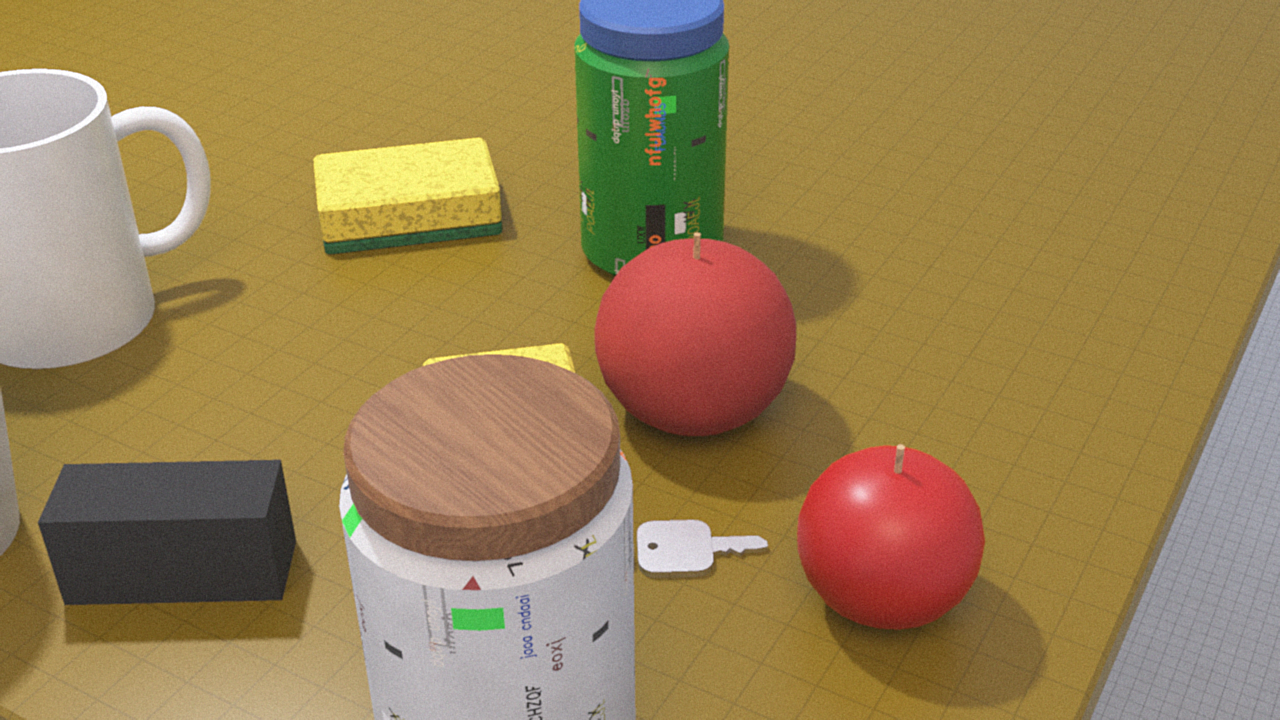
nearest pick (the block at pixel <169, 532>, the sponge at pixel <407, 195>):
The block.
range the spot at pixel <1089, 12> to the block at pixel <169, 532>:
26.8 inches.
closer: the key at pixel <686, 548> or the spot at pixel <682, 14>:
The key at pixel <686, 548>.
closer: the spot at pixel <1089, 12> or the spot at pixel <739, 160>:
The spot at pixel <739, 160>.
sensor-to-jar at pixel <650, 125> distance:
24.9 inches.
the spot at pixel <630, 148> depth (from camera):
25.2 inches.
